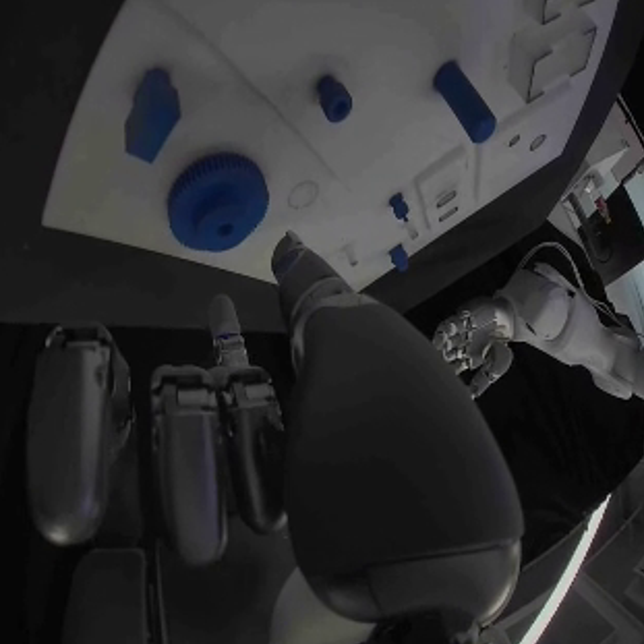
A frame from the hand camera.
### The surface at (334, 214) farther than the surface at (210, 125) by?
About 115 mm

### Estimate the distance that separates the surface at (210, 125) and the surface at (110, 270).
About 116 mm

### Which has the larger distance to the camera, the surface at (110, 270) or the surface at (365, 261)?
The surface at (365, 261)

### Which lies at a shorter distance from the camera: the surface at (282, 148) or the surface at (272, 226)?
The surface at (282, 148)

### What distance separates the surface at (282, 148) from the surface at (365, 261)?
About 211 mm

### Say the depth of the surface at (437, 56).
About 116 mm

